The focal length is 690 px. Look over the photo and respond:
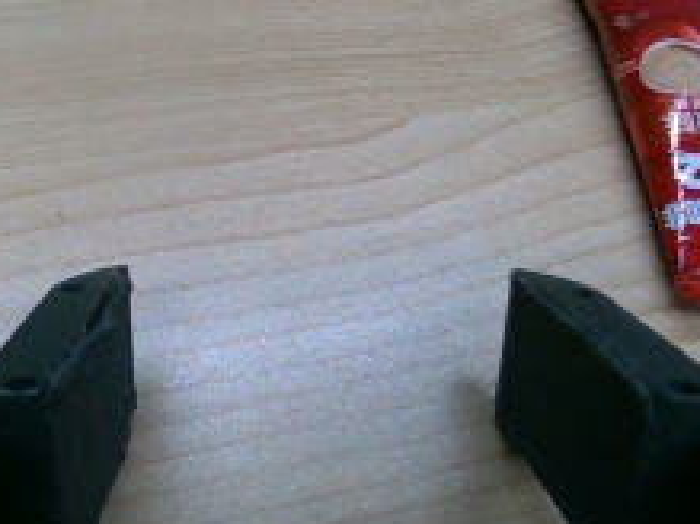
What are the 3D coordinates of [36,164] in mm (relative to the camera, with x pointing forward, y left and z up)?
(124, 59, 18)

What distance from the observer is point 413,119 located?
0.465 ft

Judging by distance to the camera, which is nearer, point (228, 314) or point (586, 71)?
point (228, 314)

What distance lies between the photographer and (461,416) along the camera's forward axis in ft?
0.36

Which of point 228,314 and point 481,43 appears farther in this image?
point 481,43

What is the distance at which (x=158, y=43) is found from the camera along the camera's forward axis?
14.5 centimetres

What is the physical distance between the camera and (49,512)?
6.1cm

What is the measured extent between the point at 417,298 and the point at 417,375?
1.4 centimetres

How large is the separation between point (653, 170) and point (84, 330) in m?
0.11

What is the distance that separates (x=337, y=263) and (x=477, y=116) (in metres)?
0.05

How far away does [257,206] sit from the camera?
12.6 cm

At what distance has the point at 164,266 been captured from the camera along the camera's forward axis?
0.12m

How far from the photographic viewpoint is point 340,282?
0.12m

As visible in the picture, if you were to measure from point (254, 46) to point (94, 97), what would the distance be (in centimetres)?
3.6

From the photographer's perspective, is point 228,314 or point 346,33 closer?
point 228,314

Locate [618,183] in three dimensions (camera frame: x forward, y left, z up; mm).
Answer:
(140, -50, 15)

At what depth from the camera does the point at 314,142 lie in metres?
0.14
